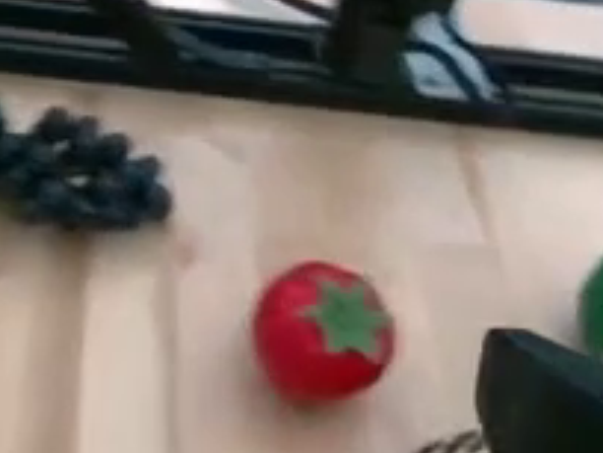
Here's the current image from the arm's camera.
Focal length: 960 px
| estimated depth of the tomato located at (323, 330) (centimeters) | 43.9 |
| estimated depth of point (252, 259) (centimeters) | 53.8 |
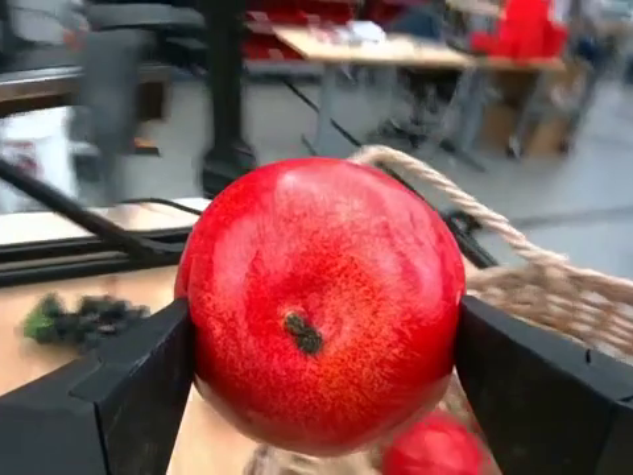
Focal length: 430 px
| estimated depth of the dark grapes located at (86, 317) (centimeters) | 42.8 |
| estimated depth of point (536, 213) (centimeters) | 259.9 |
